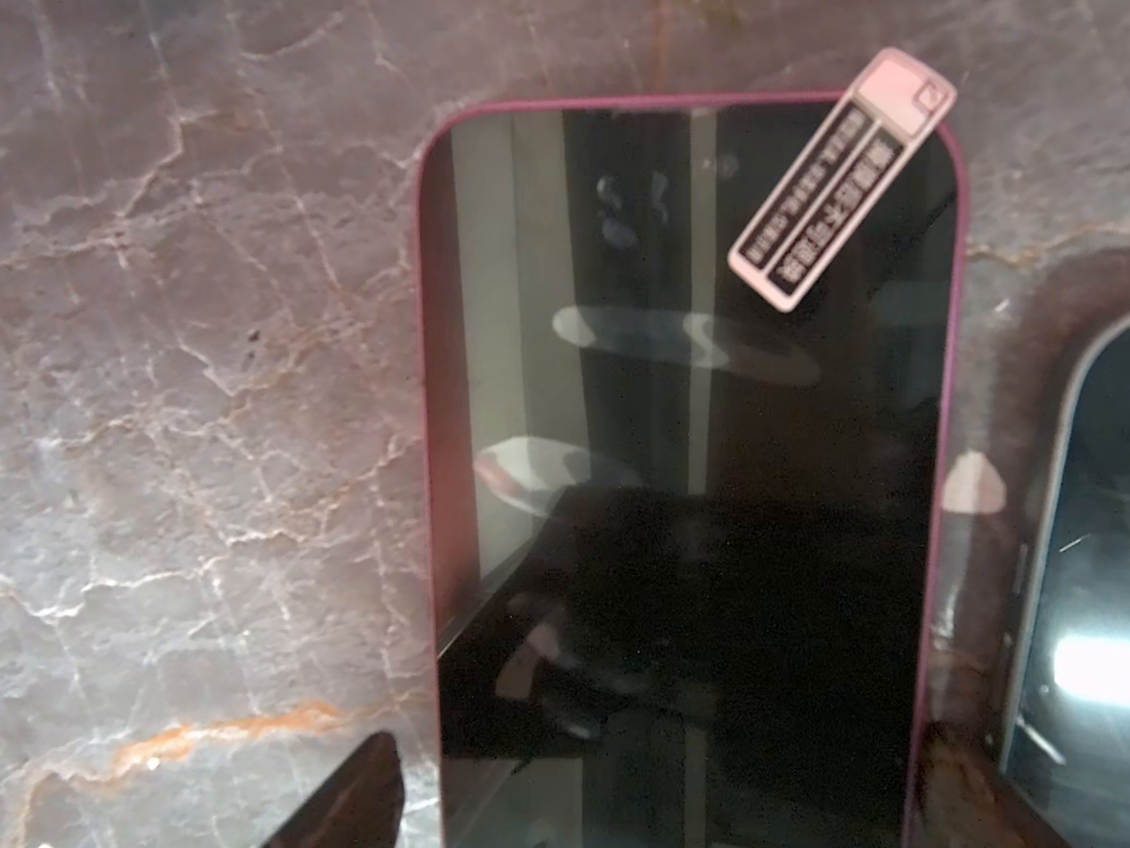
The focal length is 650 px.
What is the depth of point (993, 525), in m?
0.091
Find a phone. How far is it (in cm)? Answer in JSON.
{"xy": [688, 444], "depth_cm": 9.1}
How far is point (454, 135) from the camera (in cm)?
9.3
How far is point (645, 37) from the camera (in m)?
0.090
